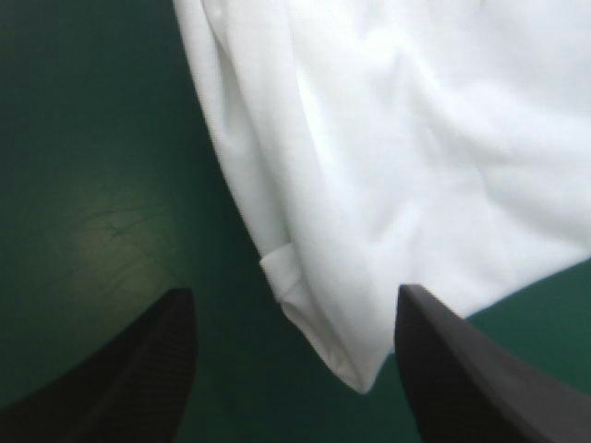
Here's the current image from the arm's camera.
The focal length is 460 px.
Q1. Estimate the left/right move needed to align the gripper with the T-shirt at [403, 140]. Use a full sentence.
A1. The side-to-side move that centers the gripper on the T-shirt at [403, 140] is 1.5 in right.

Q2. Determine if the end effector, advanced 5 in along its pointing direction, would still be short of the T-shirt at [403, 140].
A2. no

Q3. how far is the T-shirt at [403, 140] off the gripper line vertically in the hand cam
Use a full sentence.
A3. In the tool frame, the up-or-down offset from the tool line to the T-shirt at [403, 140] is 1.3 in up.

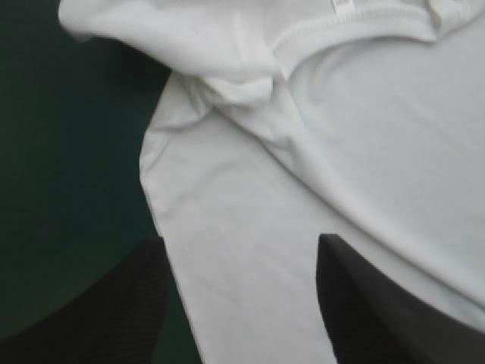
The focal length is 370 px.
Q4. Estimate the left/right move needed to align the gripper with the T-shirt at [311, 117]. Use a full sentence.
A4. The side-to-side move that centers the gripper on the T-shirt at [311, 117] is 2.2 in right.

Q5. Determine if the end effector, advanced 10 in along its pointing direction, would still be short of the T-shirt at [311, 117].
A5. no

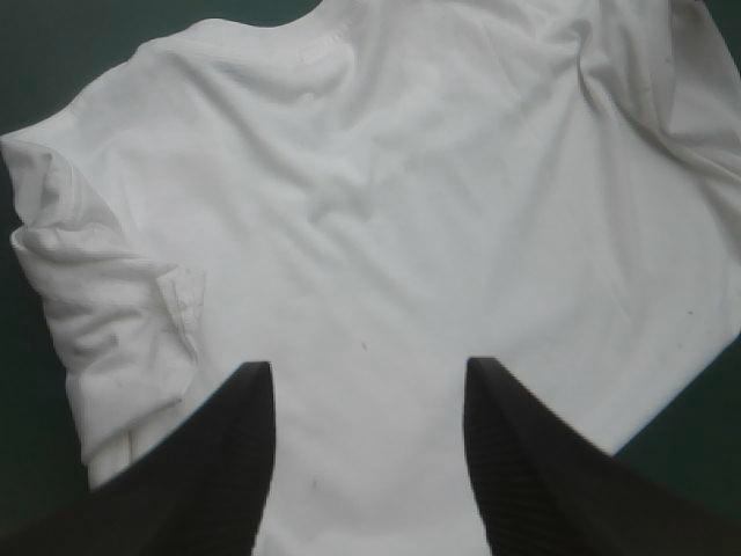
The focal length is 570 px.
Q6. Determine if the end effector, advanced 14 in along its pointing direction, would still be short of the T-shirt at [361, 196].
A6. no

